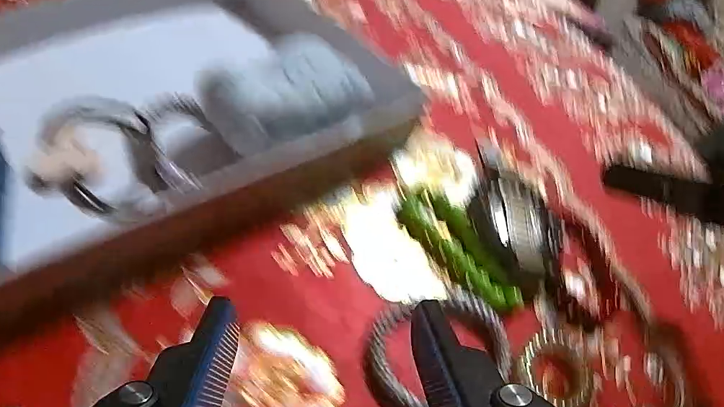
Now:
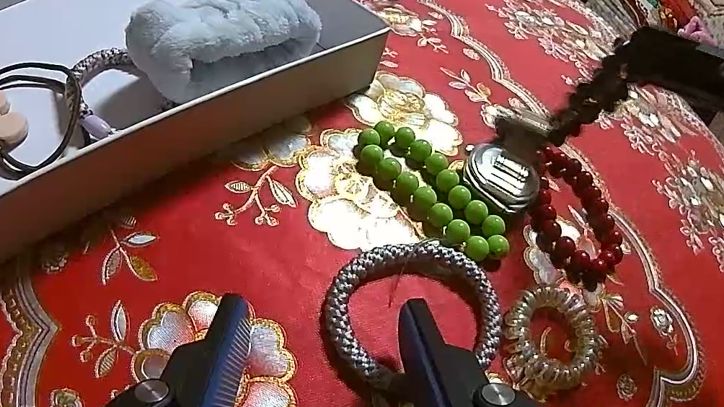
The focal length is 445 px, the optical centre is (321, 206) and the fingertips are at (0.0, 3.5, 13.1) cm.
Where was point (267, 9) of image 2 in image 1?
[327, 80]
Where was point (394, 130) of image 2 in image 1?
[428, 187]
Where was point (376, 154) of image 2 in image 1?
[412, 208]
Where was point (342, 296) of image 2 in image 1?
[382, 335]
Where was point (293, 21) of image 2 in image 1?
[349, 91]
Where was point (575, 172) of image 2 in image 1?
[586, 230]
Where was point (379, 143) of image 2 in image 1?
[414, 198]
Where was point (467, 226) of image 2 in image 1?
[487, 278]
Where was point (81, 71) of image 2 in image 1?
[152, 115]
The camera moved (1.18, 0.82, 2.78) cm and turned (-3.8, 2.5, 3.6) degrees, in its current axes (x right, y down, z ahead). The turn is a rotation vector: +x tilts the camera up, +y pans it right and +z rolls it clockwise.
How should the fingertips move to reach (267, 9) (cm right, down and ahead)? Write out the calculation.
Same point in image 1: (327, 80)
Lens distortion: too large to triangulate
Depth ≈ 17.3 cm
Right of the camera ≈ -2.3 cm
Down from the camera ≈ -8.2 cm
From the fingertips = (right, down, depth) - fingertips = (-2.3, -8.2, 17.3) - (0.0, 3.5, 13.1) = (-2.3, -11.7, 4.2) cm
Between the fingers? no
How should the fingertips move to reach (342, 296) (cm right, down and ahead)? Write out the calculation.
Same point in image 1: (382, 335)
Lens distortion: too large to triangulate
Depth ≈ 13.6 cm
Right of the camera = (x - centre x) × depth / focal length = (342 - 321) × 13.6 / 445 = 0.6 cm
Down from the camera = (y - centre y) × depth / focal length = (296 - 206) × 13.6 / 445 = 2.8 cm
From the fingertips = (right, down, depth) - fingertips = (0.6, 2.8, 13.6) - (0.0, 3.5, 13.1) = (0.6, -0.7, 0.5) cm
Between the fingers? maybe
